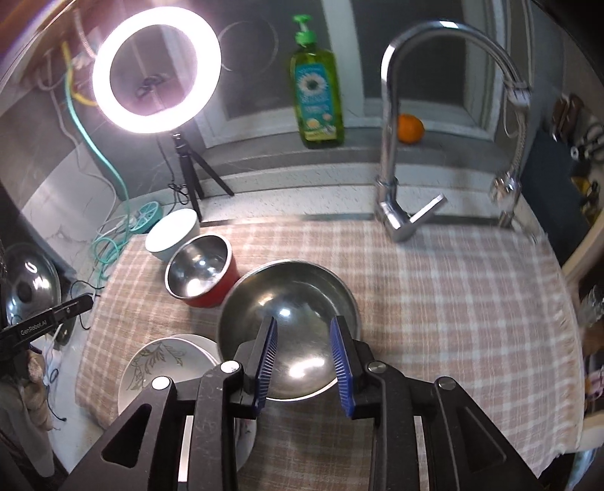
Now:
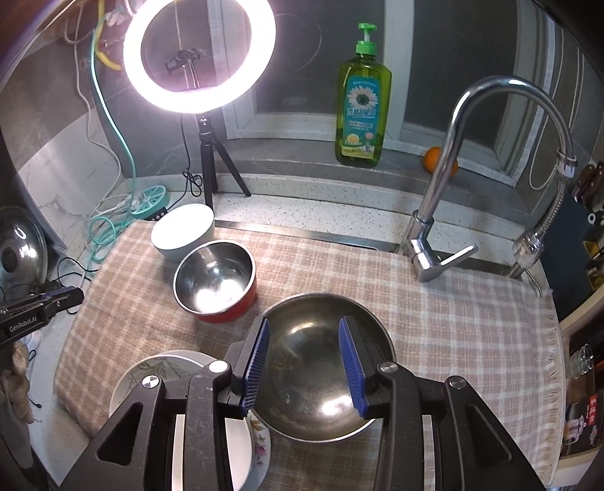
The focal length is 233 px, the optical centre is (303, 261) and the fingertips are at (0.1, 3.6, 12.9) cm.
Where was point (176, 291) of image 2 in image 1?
[168, 284]
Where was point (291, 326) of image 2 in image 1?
[265, 296]
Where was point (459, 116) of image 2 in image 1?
[389, 74]
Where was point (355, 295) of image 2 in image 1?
[330, 264]
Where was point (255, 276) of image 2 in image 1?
[234, 260]
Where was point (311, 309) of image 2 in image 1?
[282, 279]
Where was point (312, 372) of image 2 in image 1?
[290, 336]
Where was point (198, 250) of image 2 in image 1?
[184, 247]
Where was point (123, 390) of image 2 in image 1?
[129, 379]
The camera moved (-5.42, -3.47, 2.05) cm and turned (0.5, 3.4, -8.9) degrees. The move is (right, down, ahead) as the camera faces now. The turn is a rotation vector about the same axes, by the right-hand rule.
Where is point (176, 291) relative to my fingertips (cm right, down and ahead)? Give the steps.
In image 1: (168, 284)
Lens distortion: too large to triangulate
Depth ≈ 26.3 cm
Right of the camera ≈ -16.2 cm
Down from the camera ≈ 3.8 cm
From the fingertips = (right, down, depth) − fingertips = (-16.2, 3.8, 26.3) − (0.1, 3.6, 12.9) = (-16.3, 0.2, 13.4) cm
Between the fingers? no
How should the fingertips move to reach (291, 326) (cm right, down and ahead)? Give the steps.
In image 1: (265, 296)
Lens distortion: small
Without the rotation = (265, 296) rotated by (-0.5, -3.4, 8.9) degrees = (245, 291)
Parallax in x = 245 − 291 = -46 px
Pixels from centre = 245 − 303 = -58 px
Depth = (focal length × move right − pixels from centre × move ahead) / parallax = (233 × (-5.42) − (-58) × 2.05) / (-46) = (-1262.86 − (-118.9)) / (-46) = -1143.96 / (-46) = 24.9 cm
Right of the camera ≈ -1.3 cm
Down from the camera ≈ 7.1 cm
From the fingertips = (right, down, depth) − fingertips = (-1.3, 7.1, 24.9) − (0.1, 3.6, 12.9) = (-1.4, 3.5, 12.0) cm
Between the fingers? no
